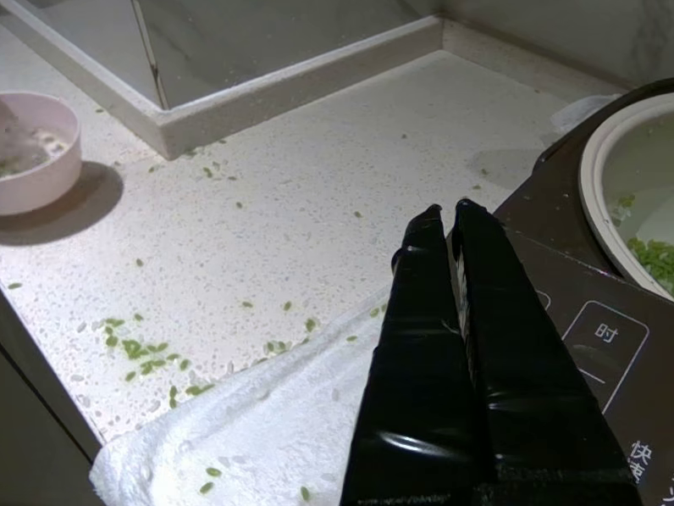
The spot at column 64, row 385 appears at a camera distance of 39.4 centimeters.
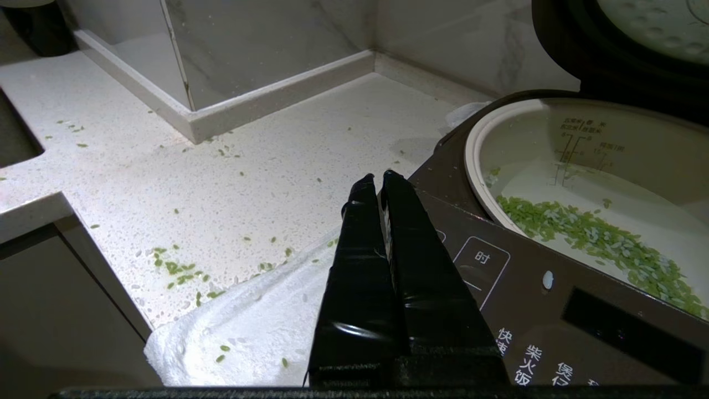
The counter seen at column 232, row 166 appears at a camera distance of 52.0 centimeters.
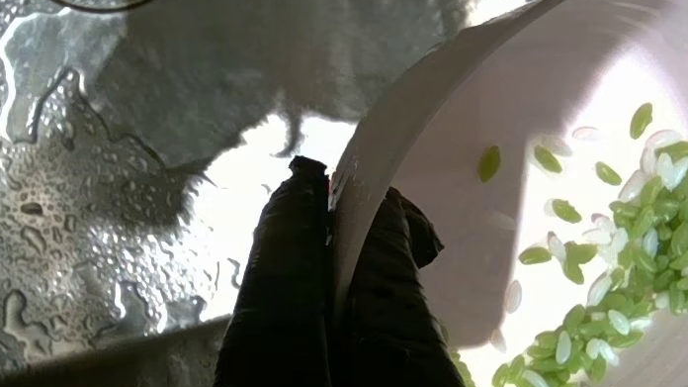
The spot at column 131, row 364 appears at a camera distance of 43.6 centimeters.
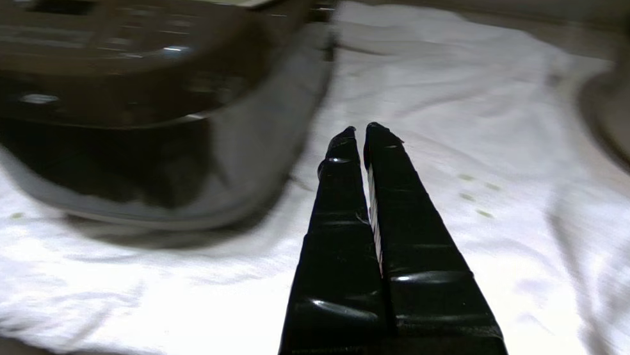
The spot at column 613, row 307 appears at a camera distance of 30.2 centimeters.
